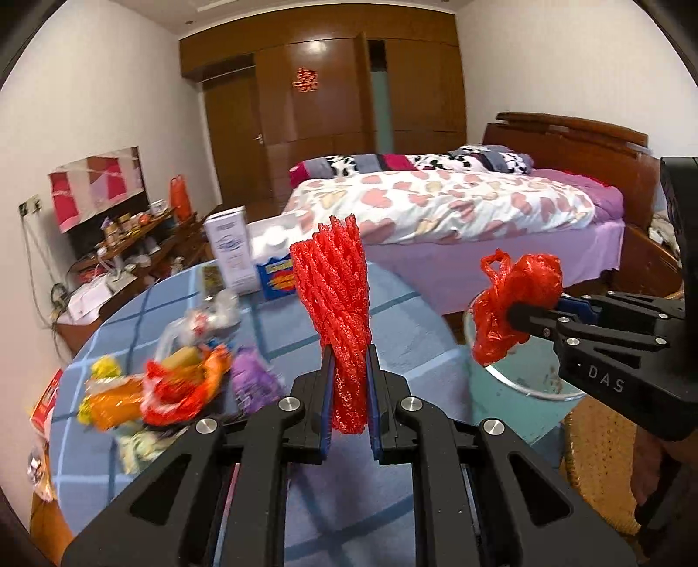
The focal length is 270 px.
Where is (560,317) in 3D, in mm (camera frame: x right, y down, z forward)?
(116, 17, 114)

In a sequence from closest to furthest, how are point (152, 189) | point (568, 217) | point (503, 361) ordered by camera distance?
point (503, 361) → point (568, 217) → point (152, 189)

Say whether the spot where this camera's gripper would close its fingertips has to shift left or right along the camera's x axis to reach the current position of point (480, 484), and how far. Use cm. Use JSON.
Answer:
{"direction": "right", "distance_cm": 3.6}

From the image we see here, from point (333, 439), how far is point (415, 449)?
6.21 inches

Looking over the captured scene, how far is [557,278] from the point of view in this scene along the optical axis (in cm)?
12.8

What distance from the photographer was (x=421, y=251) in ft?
2.806

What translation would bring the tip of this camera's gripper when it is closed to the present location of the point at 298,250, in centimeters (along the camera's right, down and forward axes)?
(-2.8, -5.4, 1.4)

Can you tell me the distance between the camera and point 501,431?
0.199 feet

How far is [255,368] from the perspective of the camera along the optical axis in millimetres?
229

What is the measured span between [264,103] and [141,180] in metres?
1.855

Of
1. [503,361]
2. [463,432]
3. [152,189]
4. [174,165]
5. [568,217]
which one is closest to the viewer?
[463,432]

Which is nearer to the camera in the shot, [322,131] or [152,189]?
[152,189]

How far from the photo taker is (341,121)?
282.9cm

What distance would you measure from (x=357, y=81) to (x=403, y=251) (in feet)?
9.647

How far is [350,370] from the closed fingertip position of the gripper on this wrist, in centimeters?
2.1

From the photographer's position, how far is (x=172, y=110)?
210.0cm

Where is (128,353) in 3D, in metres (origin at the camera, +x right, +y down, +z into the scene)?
(-0.329, 0.100, 0.290)

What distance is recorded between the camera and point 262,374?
0.227 meters

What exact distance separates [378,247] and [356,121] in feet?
9.095

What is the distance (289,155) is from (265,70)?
1.211m

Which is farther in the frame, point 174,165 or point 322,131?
point 322,131

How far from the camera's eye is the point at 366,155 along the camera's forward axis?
1636mm

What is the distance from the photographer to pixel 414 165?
5.216 ft

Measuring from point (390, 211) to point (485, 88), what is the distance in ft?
10.039

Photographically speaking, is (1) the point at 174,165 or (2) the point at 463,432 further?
(1) the point at 174,165

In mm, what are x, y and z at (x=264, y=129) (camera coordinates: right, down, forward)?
(-1037, -1922, 2768)

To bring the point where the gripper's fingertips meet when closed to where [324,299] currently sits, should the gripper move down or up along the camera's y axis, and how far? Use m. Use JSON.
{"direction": "up", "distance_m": 0.029}
